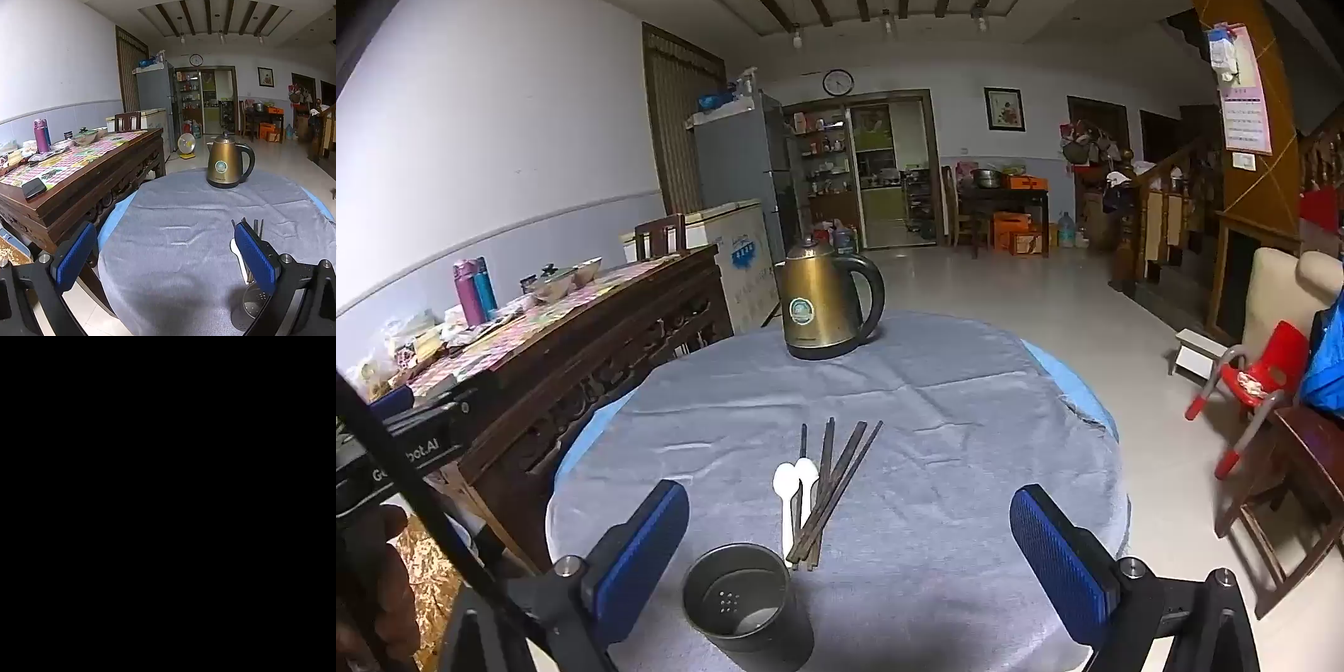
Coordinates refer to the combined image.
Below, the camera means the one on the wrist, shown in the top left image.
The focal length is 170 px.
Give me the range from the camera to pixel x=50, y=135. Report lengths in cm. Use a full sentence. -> Looking through the camera, pixel x=50, y=135 is about 122.8 centimeters away.
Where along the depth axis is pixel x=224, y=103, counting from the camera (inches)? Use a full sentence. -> From where the picture was taken, pixel x=224, y=103 is about 178.4 inches away.
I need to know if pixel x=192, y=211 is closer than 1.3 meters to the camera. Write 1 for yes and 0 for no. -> 1
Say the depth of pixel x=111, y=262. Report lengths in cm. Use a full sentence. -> From the viewpoint of this photo, pixel x=111, y=262 is 40.0 centimeters away.
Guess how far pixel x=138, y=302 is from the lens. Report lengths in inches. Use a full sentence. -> Pixel x=138, y=302 appears at a camera distance of 11.2 inches.
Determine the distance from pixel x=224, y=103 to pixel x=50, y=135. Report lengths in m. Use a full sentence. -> The distance from pixel x=224, y=103 to pixel x=50, y=135 is 4.606 meters.
